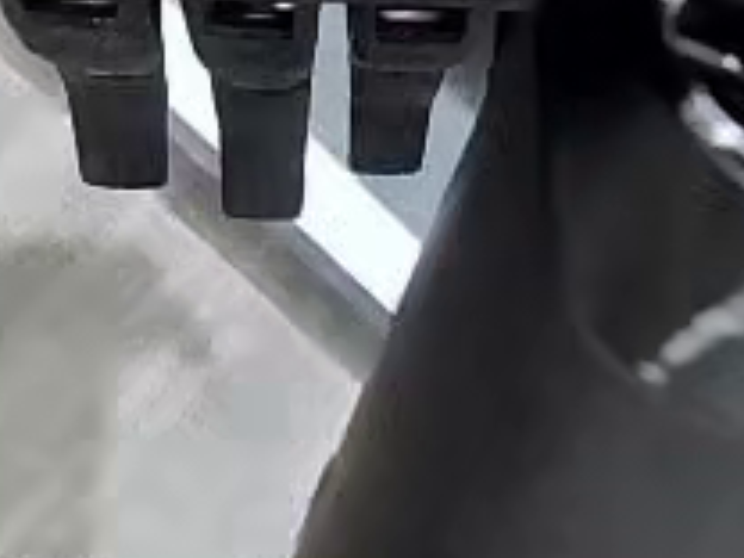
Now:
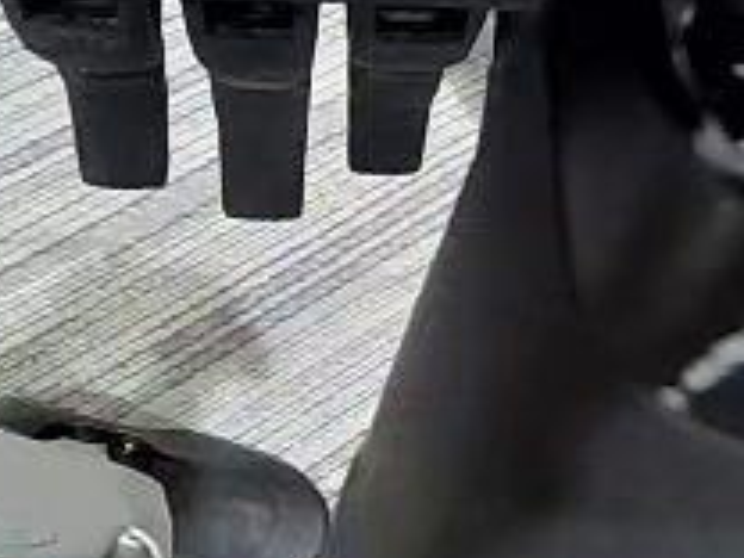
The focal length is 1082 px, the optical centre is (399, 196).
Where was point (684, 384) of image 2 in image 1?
on the gripper
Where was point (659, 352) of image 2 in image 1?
on the gripper
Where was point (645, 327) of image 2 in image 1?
on the gripper
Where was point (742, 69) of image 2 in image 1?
on the gripper
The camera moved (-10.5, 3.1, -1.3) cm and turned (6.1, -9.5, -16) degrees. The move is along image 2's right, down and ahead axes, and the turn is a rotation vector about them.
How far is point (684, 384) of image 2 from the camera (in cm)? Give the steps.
In image 1: it moves with the camera, so can't triangulate
Estimated depth ≈ 6.1 cm
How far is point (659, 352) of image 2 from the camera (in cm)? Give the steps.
In image 1: it moves with the camera, so can't triangulate
Estimated depth ≈ 6.1 cm
